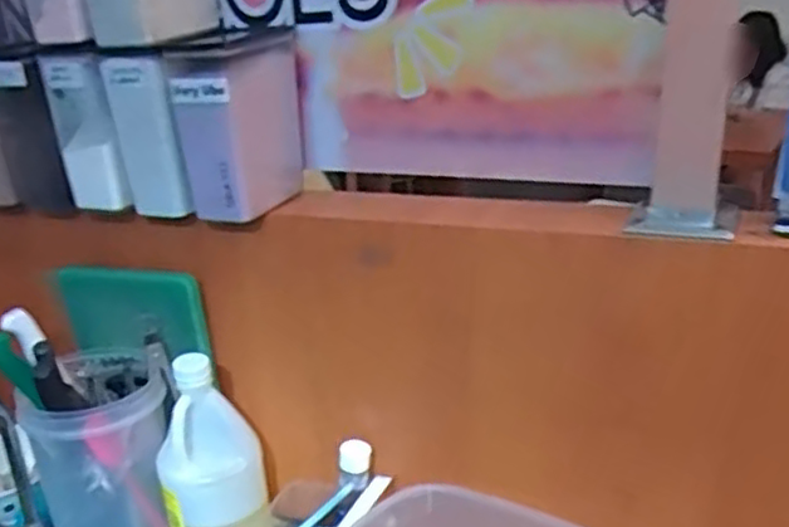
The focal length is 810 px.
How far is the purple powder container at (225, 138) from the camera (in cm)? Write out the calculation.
Edges: (234, 33), (234, 224)
Actual span ≈ 19.9 cm
Span in pixels = 224 − 33 = 191 px
Distance = focal length × actual span ÷ span in pixels = 810 × 19.9 ÷ 191 = 84.4 cm
